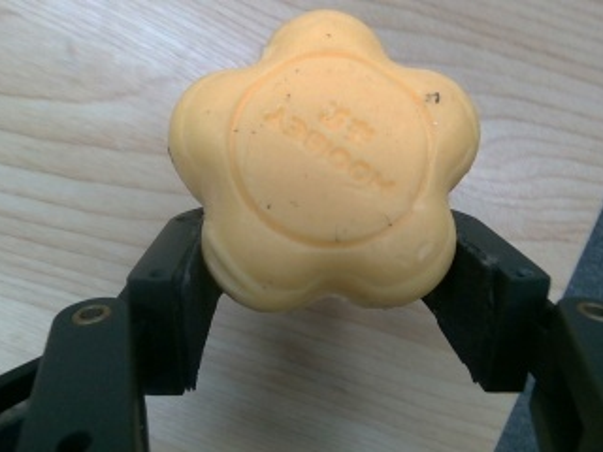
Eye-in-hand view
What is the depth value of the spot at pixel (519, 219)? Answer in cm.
13.2 centimeters

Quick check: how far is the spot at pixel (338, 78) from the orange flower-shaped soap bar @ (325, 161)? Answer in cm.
1.3 centimeters

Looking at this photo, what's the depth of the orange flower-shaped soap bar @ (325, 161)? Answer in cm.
6.3 centimeters

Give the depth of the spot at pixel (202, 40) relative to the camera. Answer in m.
0.127 meters

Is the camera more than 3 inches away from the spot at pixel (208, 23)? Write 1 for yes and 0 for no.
1

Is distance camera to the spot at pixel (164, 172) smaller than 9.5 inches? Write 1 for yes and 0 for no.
1

